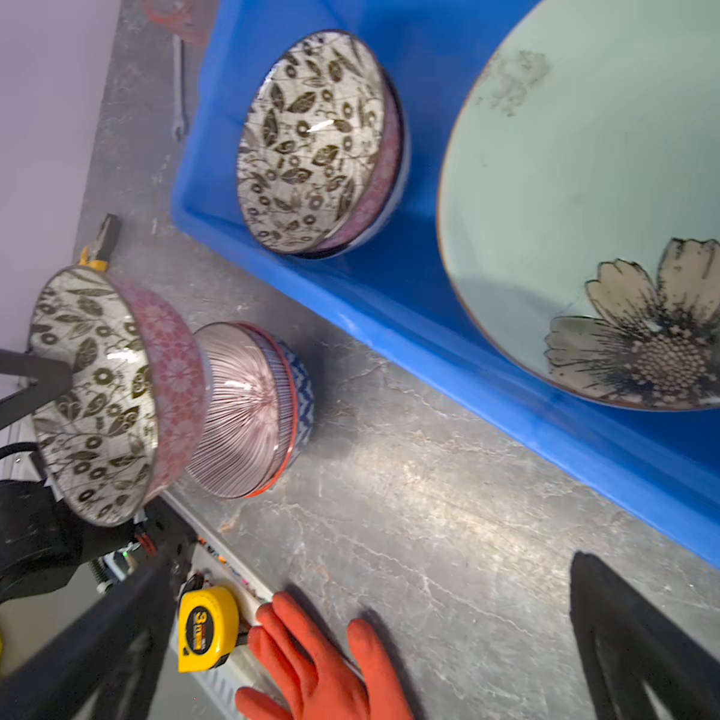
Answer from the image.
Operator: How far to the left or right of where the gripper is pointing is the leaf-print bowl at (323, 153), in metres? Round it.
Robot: left 0.03 metres
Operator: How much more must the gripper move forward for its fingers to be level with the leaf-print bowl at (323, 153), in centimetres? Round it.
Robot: 25 centimetres
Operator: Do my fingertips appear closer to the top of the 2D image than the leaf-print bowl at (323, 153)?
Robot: no
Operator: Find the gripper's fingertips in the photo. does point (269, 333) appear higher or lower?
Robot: higher
